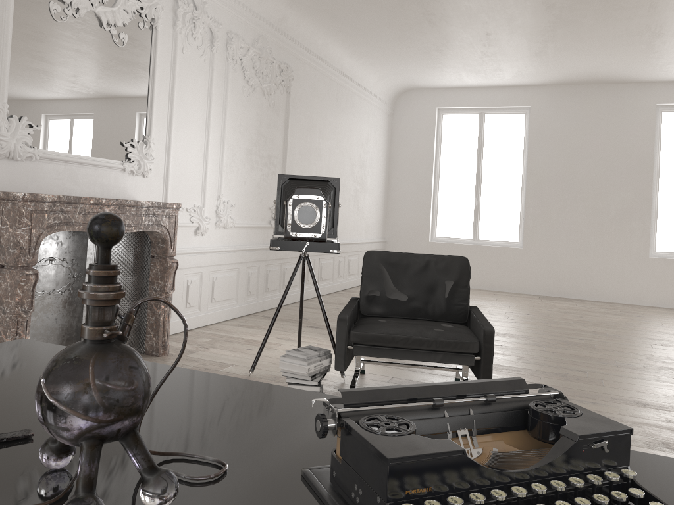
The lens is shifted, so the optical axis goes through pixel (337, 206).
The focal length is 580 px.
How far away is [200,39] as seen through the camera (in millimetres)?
5679

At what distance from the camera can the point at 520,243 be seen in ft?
35.5

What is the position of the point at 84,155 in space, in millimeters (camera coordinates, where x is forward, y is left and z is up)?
(4433, 1923, 385)

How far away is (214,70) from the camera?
5.95 metres

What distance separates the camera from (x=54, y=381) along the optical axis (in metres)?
0.59

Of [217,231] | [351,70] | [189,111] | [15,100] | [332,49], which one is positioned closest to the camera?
[15,100]

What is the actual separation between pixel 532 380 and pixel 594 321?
3.76m

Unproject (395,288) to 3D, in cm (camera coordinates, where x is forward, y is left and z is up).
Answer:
(431, -44, -62)

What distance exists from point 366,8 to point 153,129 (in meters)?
3.44

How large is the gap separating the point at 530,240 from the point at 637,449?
7.62 m

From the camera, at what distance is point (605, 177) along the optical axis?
10.2 metres

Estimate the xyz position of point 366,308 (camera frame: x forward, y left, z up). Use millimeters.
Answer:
(4304, -217, -756)

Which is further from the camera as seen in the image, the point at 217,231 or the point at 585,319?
the point at 585,319

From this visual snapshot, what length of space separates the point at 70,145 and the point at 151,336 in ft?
5.31

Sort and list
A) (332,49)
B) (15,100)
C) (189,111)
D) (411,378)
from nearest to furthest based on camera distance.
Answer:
(15,100) → (411,378) → (189,111) → (332,49)

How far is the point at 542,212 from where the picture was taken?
1055cm

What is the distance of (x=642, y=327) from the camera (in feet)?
24.7

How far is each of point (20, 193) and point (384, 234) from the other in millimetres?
8682

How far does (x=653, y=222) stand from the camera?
9.99m

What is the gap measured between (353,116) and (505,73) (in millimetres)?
2714

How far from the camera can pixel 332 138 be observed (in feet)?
29.1

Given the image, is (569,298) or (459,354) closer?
(459,354)

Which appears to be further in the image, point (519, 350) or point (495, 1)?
point (495, 1)
